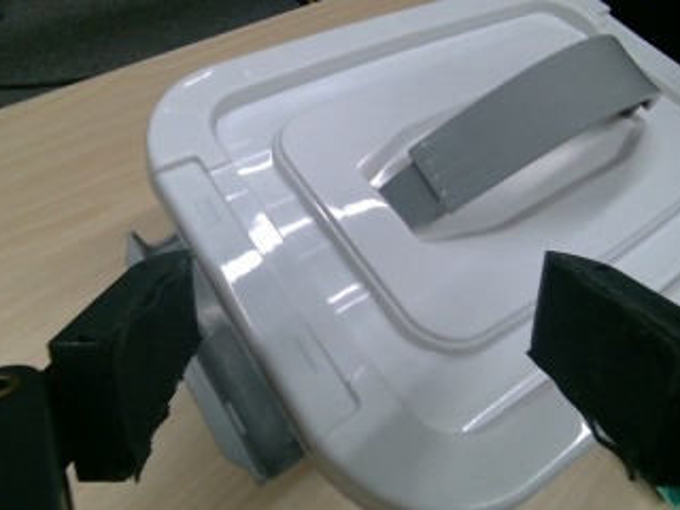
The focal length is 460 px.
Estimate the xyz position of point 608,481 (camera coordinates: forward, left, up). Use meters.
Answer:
(0.246, -0.141, -0.119)

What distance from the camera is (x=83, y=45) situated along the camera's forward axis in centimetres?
124.2

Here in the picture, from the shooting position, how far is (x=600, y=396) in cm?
7.7

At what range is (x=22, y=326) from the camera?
235mm

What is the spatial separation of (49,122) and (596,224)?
0.334 m

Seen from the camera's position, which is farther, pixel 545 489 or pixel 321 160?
pixel 545 489

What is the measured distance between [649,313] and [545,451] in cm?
4.3

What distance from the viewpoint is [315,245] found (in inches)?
5.34

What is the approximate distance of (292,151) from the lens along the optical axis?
16.0 cm

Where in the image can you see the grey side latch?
(228, 396)

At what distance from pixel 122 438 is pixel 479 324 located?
0.091 meters

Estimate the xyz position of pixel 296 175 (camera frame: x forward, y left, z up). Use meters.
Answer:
(0.153, 0.015, 0.027)

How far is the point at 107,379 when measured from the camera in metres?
0.062

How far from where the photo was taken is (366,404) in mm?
99

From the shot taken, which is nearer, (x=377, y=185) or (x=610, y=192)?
(x=377, y=185)

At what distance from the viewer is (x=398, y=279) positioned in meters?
0.128

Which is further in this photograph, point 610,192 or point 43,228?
point 43,228

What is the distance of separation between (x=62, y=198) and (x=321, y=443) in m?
0.261
